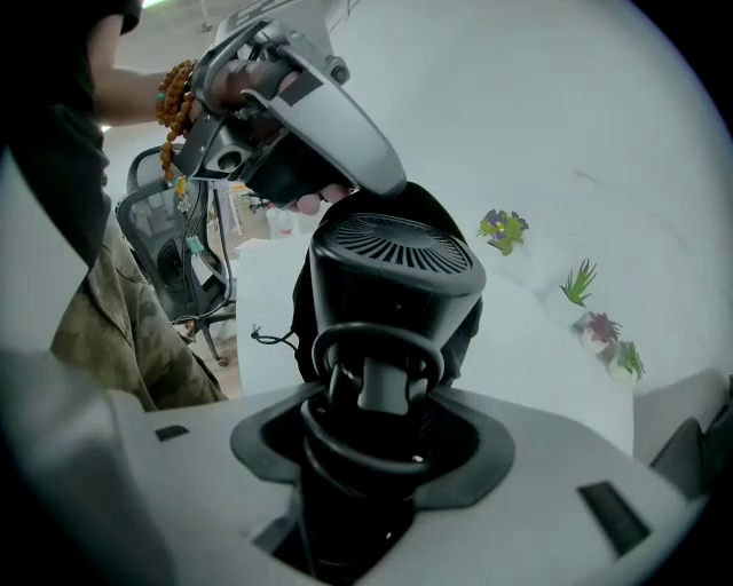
- How distant is the spot at pixel (506,222) from the spot at pixel (456,166) in meters? Just the number.
= 0.25
- Any idea how far the spot at pixel (262,316) is from the spot at pixel (511,251) in meters? Just the number.
= 0.52
- How much deeper does the spot at pixel (456,166) sit in the image than the spot at pixel (262,316) in meters? Just the number.
= 0.18
- What is the depth value of the spot at pixel (525,236) in meters? Just the number.
= 0.33
- Is distance camera to the spot at pixel (408,140) smaller than 0.2 metres? (yes/no)
= no
- What's the depth of the spot at pixel (506,222) in this frame in meters? Just the number.
= 0.32
- Is the spot at pixel (511,251) nearer the camera than the spot at pixel (228,193), or is it the reverse?
= spot at pixel (511,251)
- Could you work out the distance between the spot at pixel (228,193) and the spot at pixel (408,140) in meters? Just the number.
= 3.29
